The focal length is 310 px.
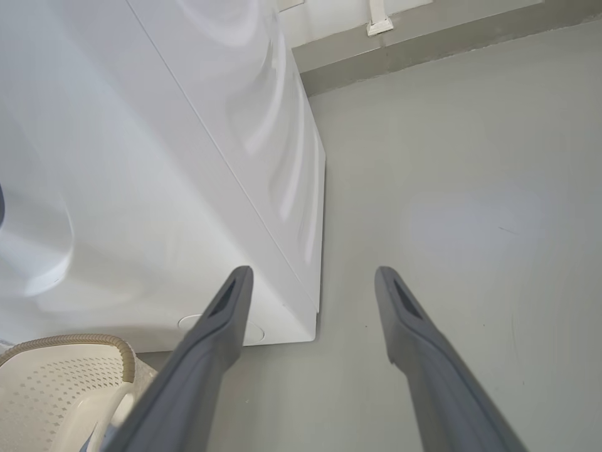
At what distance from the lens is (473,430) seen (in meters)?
0.052

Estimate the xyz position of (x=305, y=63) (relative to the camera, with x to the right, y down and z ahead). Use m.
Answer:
(0.014, -0.454, 0.848)

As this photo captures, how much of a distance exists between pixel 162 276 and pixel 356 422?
265mm

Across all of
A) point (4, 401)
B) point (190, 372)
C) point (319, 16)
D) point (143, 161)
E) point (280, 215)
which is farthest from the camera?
point (319, 16)

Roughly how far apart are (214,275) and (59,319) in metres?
0.276

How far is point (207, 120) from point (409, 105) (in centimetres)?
59.2

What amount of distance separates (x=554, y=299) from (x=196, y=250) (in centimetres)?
39.5

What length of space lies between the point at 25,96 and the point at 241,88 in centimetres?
17.3

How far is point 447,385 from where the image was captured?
62 mm

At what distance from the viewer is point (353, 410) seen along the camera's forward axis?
0.350 m

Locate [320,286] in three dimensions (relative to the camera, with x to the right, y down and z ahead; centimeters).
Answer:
(3.1, 9.3, 47.0)

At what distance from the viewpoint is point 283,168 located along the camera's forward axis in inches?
14.91

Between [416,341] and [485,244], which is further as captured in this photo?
[485,244]

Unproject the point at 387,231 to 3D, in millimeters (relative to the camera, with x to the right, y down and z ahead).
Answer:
(141, 10, 491)

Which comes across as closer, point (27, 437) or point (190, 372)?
point (190, 372)

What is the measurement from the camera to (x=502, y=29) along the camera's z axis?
0.693 metres

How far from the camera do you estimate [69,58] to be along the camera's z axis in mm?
139

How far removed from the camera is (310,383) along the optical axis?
1.273ft

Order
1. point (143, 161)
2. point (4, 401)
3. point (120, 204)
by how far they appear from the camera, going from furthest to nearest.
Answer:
point (4, 401) → point (120, 204) → point (143, 161)

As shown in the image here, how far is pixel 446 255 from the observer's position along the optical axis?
427 millimetres

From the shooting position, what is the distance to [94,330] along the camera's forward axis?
0.423m

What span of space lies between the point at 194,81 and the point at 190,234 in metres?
0.111

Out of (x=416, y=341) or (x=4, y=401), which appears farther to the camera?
(x=4, y=401)
